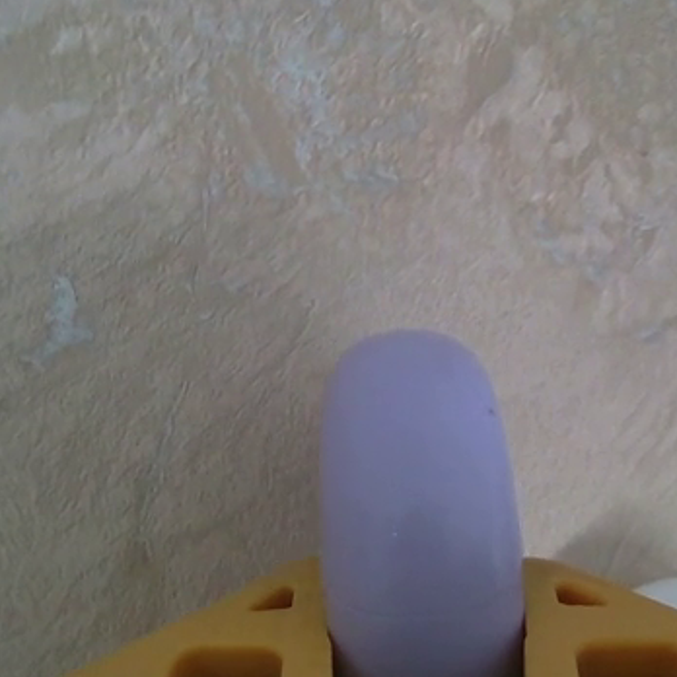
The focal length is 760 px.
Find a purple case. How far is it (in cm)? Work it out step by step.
Position in the image: (421, 559)
Opposite edges: (323, 550), (520, 550)
Apparent span = 520 - 323 = 197 px
Real span ~ 1.8 cm
Distance = focal length * real span / apparent span = 760 * 1.8 / 197 = 6.9 cm
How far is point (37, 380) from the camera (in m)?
0.10
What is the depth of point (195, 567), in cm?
11.0
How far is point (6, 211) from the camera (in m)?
0.11
